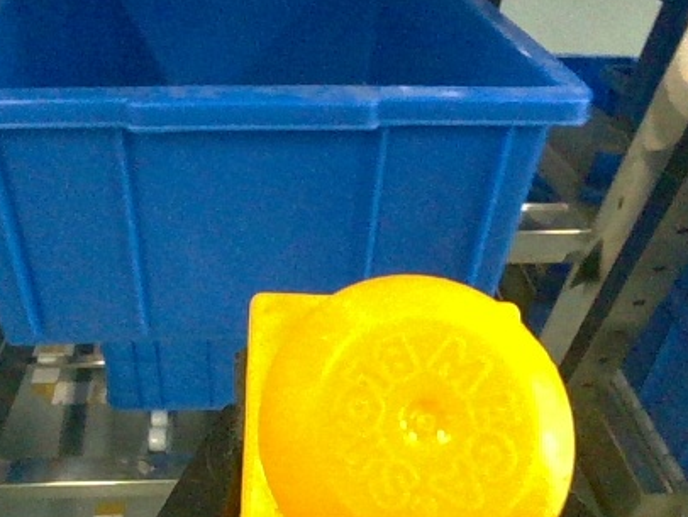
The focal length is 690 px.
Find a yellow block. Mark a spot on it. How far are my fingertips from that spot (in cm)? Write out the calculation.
Where the fingertips would meet: at (345, 433), depth ≈ 10.0 cm
Yellow block: at (402, 470), depth ≈ 6.3 cm
Forward = object depth − fingertip depth = 6.3 − 10.0 = -3.7 cm
Right of the fingertips ≈ 0.2 cm
Down from the fingertips ≈ -0.5 cm
Distance = √(forward² + right² + down²) = √((-3.7)² + 0.2² + (-0.5)²) = 3.7 cm
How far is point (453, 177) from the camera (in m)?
0.378
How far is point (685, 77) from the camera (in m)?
0.502
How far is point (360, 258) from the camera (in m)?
0.409
